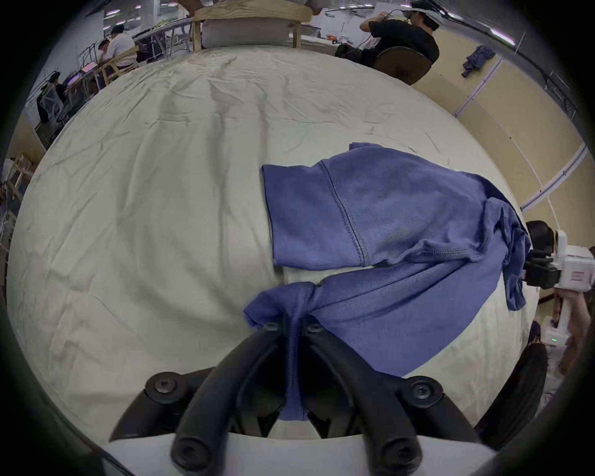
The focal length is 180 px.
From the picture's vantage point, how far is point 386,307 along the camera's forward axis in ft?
0.37

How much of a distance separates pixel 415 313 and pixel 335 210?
104 mm

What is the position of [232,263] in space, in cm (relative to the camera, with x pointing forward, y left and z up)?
(9.8, 3.8, -1.5)

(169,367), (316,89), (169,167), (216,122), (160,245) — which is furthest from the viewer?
(316,89)

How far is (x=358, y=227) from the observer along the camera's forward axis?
0.11 meters

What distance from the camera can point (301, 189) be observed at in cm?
11.9

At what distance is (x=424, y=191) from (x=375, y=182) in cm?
5.5

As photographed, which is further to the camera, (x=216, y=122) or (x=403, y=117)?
(x=403, y=117)

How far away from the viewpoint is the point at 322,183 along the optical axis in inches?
4.79

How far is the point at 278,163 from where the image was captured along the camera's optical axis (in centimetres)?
13.3

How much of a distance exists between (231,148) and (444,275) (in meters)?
0.22

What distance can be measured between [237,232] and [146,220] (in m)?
0.07

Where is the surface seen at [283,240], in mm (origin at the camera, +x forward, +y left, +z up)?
(108, 9, -1)

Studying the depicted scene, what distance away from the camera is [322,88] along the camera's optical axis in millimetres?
225

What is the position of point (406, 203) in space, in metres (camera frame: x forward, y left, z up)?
(0.126, -0.090, 0.029)

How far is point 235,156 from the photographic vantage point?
0.423ft

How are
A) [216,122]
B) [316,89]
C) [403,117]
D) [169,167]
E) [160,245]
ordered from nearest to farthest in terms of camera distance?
[160,245] < [169,167] < [216,122] < [316,89] < [403,117]

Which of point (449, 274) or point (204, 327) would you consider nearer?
point (204, 327)

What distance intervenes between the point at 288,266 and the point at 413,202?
0.12m

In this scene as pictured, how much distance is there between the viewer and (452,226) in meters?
0.12

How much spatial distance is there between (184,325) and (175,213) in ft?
0.24

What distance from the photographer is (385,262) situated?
0.12 metres

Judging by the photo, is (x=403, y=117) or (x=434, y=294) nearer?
(x=434, y=294)
